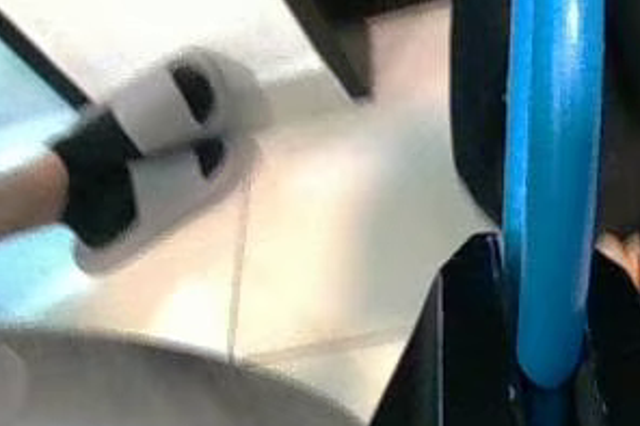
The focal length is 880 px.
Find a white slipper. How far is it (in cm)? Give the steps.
Location: (174, 189)
Edges: (136, 161), (179, 226)
Apparent size = √((179 - 136)² + (226 - 161)²) = 78 px
Actual size ≈ 10.1 cm
Depth = focal length · actual size / apparent size = 880 · 10.1 / 78 = 113.9 cm
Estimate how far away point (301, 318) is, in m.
1.000
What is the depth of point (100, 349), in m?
0.370
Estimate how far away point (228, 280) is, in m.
1.065
